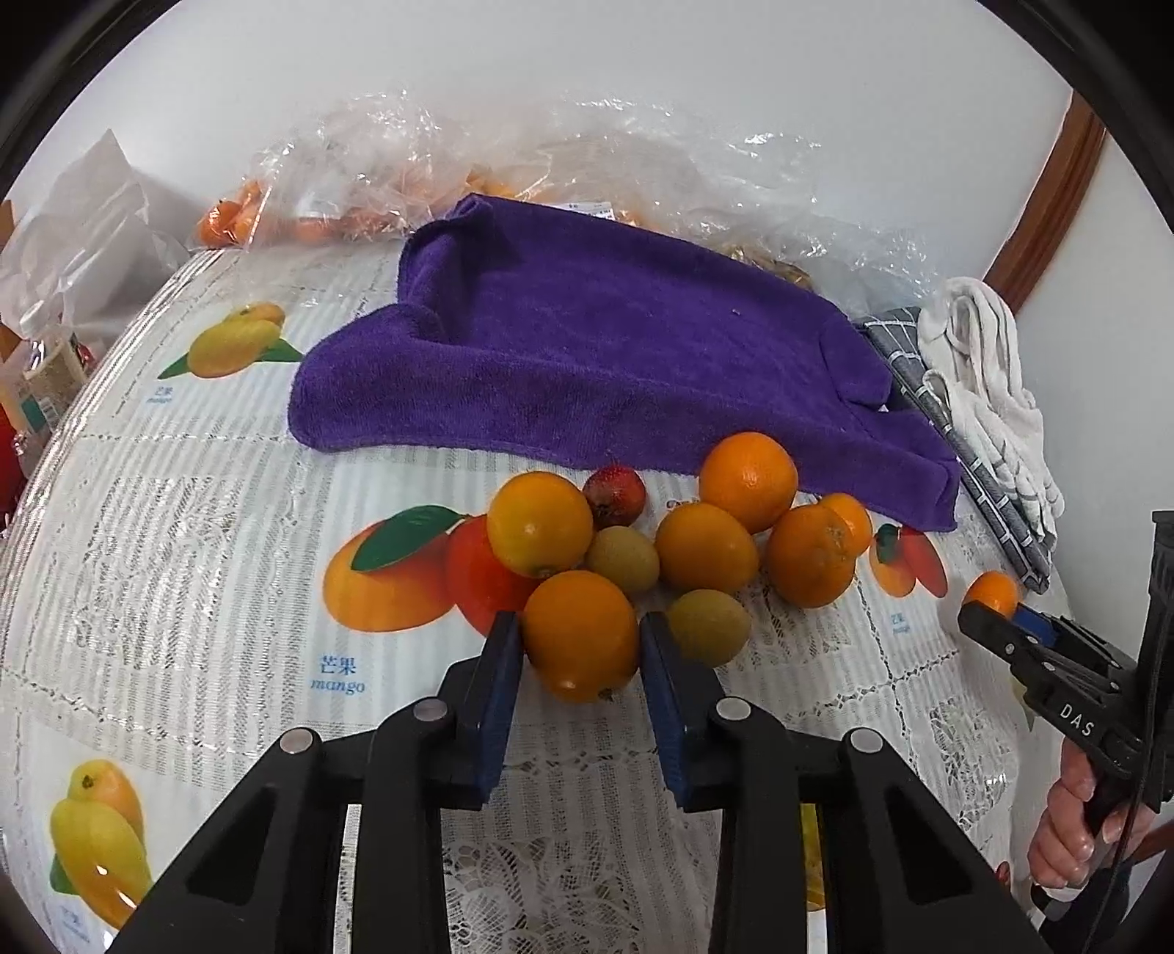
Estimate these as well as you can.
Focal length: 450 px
Question: The orange at pixel (580, 637) is the target. Does the purple towel at pixel (572, 339) need to go farther from the camera or closer to it to reach it? Answer with one word.
Answer: closer

Question: At a 2.5 inches opening, is the orange at pixel (580, 637) too wide for the gripper fingers? Write 1 for yes and 0 for no.
Answer: 0

Question: Up or down in the image: which way must the orange at pixel (580, 637) move to reach the purple towel at pixel (572, 339)?
Answer: up

